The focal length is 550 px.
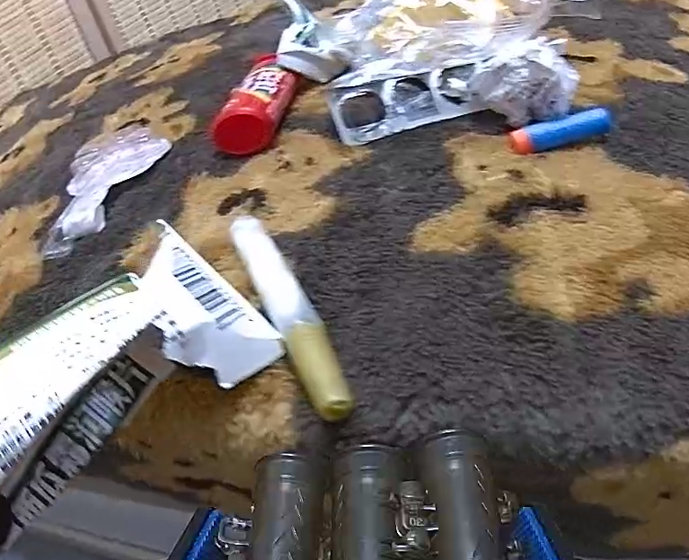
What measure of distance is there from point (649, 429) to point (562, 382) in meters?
0.028

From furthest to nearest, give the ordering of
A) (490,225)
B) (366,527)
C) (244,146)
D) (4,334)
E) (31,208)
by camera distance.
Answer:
(31,208)
(244,146)
(4,334)
(490,225)
(366,527)

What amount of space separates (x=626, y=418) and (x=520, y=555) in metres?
0.058

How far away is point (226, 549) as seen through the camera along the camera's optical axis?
103 millimetres

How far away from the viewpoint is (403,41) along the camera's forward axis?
24.8 cm

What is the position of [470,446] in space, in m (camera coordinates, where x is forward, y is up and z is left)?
(0.109, -0.034, -0.026)

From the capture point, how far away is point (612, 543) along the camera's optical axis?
172 mm

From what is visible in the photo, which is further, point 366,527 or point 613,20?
point 613,20

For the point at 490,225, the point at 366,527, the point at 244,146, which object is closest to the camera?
the point at 366,527

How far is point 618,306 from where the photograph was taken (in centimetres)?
15.5

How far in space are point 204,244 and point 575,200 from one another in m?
0.152

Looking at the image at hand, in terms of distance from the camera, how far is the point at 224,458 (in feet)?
0.584

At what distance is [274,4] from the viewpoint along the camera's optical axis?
1.921 ft

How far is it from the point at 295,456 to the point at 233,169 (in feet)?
0.657

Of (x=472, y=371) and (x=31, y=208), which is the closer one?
(x=472, y=371)

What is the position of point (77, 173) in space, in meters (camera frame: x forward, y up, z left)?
(0.321, 0.073, 0.169)

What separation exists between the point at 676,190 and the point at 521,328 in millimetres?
97

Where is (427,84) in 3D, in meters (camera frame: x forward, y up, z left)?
(0.269, 0.101, -0.041)

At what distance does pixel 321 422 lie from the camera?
0.519 ft

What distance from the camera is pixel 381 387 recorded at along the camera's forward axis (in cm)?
15.7

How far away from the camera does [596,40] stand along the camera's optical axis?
0.316 meters

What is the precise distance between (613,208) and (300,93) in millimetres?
214
